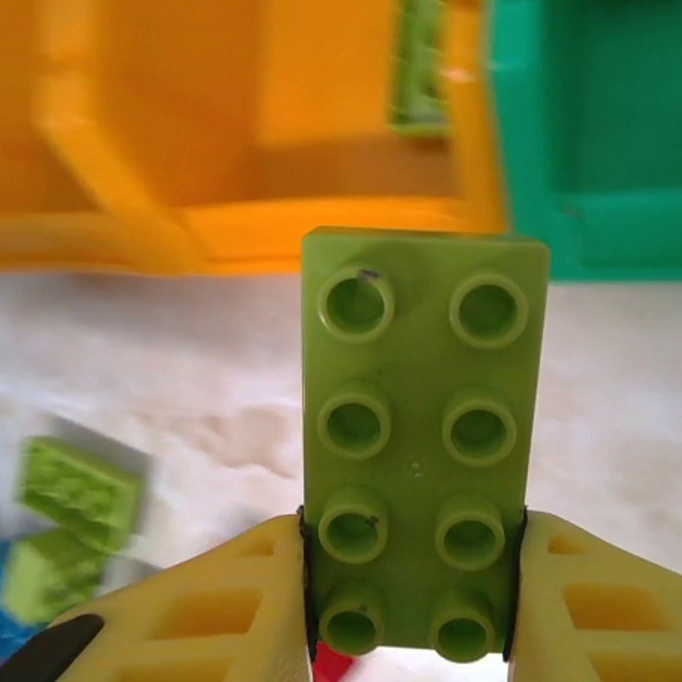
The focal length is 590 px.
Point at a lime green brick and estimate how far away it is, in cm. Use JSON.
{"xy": [424, 323], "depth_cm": 7.7}
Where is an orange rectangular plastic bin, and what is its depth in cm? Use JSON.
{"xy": [136, 117], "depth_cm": 17.6}
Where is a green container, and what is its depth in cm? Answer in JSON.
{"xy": [642, 174], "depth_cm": 17.8}
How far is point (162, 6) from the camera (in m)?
0.18
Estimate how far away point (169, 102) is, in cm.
18.6
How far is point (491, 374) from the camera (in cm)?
7.9
